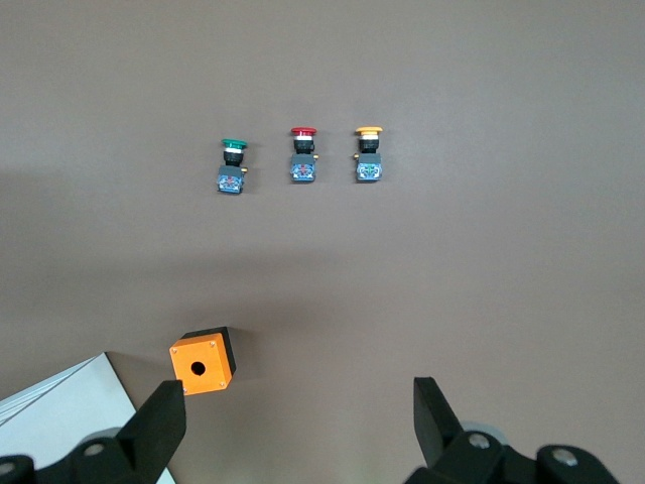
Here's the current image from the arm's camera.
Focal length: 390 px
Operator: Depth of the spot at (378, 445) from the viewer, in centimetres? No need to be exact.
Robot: approx. 66 centimetres
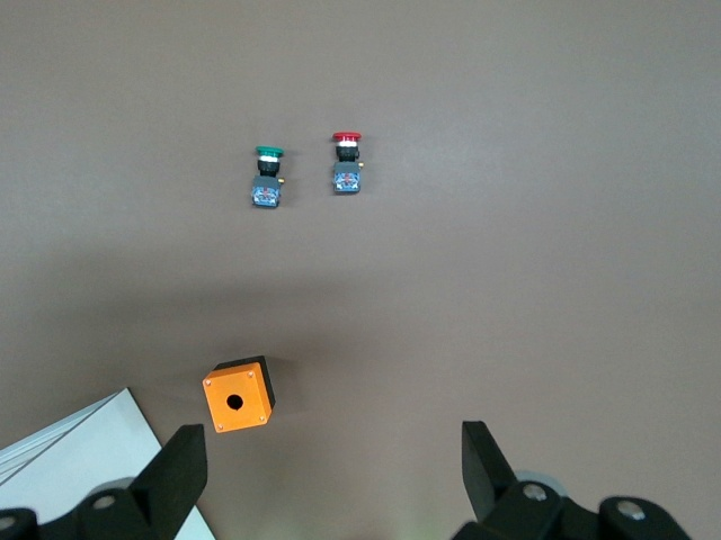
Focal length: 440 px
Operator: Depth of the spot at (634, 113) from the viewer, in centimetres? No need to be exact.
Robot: approx. 59 centimetres
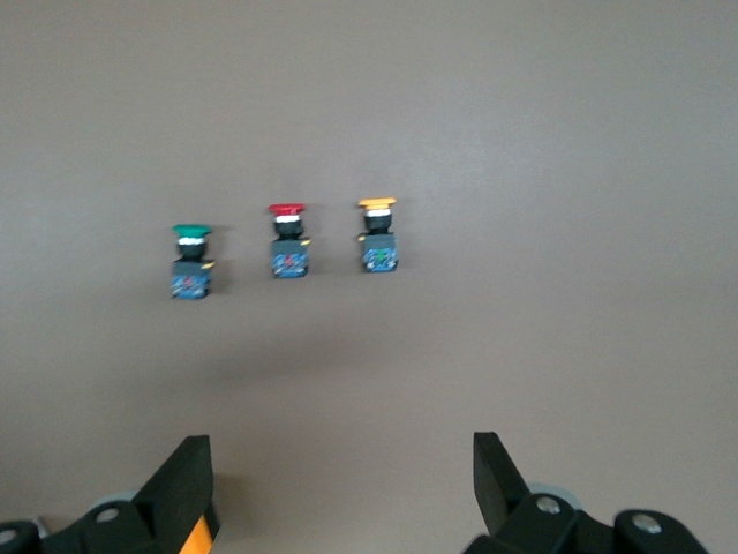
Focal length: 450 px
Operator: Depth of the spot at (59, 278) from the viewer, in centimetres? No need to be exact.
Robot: approx. 50 centimetres
